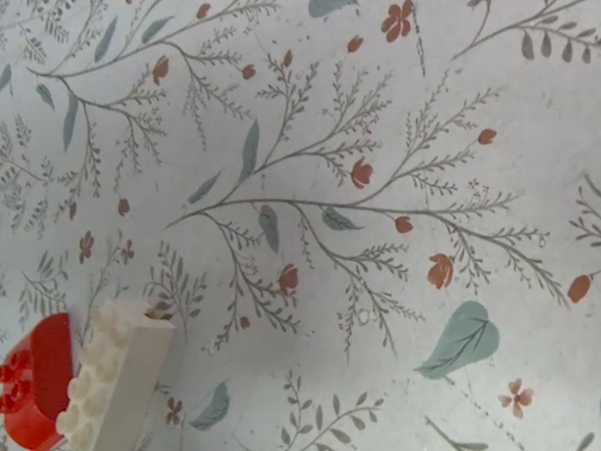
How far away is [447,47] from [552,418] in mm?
132

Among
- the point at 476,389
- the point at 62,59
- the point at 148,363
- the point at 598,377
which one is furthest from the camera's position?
the point at 62,59

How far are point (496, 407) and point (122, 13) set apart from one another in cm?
34.7

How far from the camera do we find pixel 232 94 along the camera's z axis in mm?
314

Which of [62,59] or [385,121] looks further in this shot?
[62,59]

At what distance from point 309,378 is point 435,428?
0.207ft

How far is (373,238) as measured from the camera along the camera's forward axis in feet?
0.740

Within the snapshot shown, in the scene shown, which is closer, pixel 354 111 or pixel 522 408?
pixel 522 408

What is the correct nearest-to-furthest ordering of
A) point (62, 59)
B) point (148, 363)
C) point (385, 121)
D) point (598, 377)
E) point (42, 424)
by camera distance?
point (598, 377) → point (385, 121) → point (148, 363) → point (42, 424) → point (62, 59)

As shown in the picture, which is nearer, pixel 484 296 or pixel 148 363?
pixel 484 296

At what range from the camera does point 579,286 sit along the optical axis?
158 mm

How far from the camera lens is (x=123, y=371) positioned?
0.307 metres

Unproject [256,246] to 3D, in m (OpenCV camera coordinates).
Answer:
(-0.016, 0.009, 0.278)

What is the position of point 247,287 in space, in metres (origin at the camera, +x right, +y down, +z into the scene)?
(-0.020, 0.026, 0.276)

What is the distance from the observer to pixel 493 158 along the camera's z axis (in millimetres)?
190

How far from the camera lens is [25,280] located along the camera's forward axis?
444mm

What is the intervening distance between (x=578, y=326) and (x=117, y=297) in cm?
26.5

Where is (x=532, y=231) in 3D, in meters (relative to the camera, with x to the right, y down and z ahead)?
(0.074, 0.002, 0.173)

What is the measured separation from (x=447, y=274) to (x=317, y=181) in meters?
0.080

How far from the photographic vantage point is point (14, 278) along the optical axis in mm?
455

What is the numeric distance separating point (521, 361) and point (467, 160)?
6.9 cm

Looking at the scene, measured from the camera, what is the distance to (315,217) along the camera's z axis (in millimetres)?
252

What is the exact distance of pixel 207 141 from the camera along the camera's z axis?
12.68 inches
